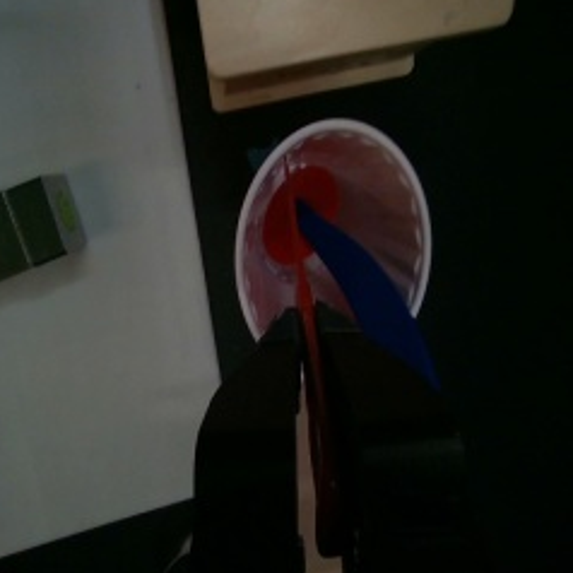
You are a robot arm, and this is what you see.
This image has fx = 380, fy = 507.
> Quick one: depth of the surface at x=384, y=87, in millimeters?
298
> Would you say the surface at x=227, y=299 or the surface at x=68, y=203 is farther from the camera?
surface at x=227, y=299
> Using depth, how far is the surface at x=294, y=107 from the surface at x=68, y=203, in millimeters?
171
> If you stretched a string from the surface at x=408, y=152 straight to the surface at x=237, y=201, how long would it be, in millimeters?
145
